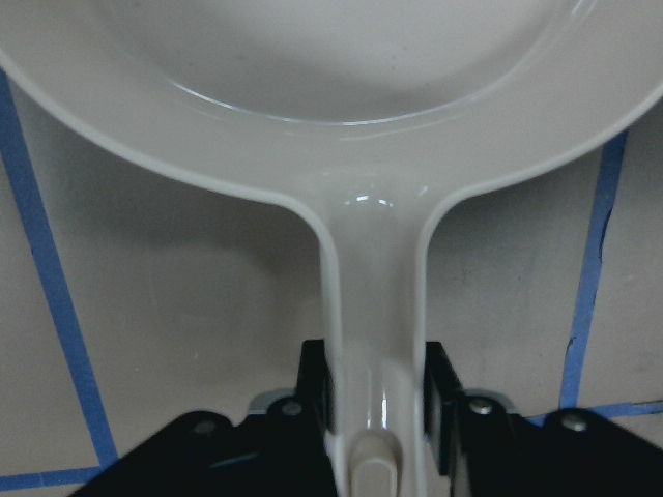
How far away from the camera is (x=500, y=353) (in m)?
0.241

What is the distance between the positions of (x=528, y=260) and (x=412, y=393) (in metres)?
0.101

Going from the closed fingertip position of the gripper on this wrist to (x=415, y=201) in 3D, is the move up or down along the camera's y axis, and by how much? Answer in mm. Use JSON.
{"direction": "up", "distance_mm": 54}

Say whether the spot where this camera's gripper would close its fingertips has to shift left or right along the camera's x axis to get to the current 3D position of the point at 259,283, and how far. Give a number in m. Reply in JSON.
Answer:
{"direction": "left", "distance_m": 0.047}

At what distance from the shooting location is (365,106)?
0.196 metres

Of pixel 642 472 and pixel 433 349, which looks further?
pixel 433 349

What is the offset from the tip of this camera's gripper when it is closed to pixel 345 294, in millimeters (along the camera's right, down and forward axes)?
(-10, -23, -1)

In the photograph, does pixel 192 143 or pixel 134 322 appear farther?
pixel 134 322

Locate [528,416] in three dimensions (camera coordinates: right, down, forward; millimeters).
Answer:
(101, 91, 259)

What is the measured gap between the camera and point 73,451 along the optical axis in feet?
0.766

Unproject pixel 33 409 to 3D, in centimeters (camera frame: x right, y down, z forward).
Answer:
(-14.1, 7.5, 22.2)

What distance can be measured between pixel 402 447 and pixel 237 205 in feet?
0.362

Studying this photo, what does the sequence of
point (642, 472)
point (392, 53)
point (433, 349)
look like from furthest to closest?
point (392, 53), point (433, 349), point (642, 472)

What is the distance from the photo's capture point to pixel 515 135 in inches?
6.61

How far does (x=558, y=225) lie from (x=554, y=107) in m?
0.066

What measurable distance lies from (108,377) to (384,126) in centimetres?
16.6

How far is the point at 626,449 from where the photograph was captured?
0.308 feet

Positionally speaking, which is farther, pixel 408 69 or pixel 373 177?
pixel 408 69

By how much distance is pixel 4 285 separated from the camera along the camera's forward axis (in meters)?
0.199

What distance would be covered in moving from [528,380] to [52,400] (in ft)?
0.758

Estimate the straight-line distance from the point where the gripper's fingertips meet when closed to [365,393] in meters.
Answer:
0.010

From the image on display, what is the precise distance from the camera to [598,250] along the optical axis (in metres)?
0.224

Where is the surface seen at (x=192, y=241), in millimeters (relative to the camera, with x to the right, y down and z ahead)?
(-62, -2, 201)

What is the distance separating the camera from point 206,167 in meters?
0.148

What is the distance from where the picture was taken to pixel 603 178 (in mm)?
211

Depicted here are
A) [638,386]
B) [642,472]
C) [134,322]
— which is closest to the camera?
[642,472]
